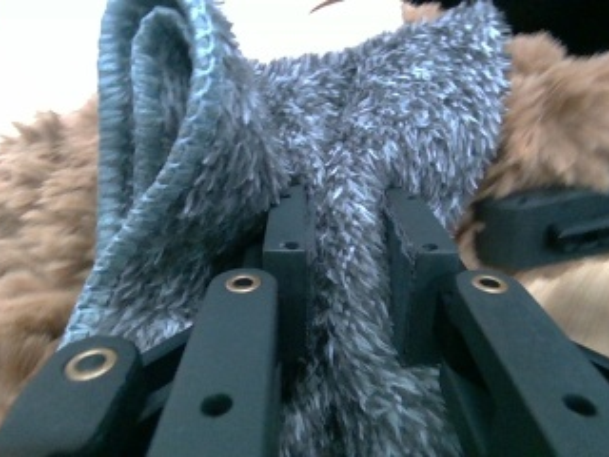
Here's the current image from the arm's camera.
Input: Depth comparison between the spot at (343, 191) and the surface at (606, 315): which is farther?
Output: surface at (606, 315)
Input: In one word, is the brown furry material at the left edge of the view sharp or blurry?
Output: blurry
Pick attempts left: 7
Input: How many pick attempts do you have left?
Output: 7 attempts
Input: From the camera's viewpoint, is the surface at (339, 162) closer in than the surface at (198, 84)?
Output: No
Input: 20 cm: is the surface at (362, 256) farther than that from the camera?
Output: No
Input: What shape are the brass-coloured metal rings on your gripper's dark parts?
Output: round
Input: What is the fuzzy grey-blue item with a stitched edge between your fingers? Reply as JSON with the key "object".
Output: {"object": "cloth"}
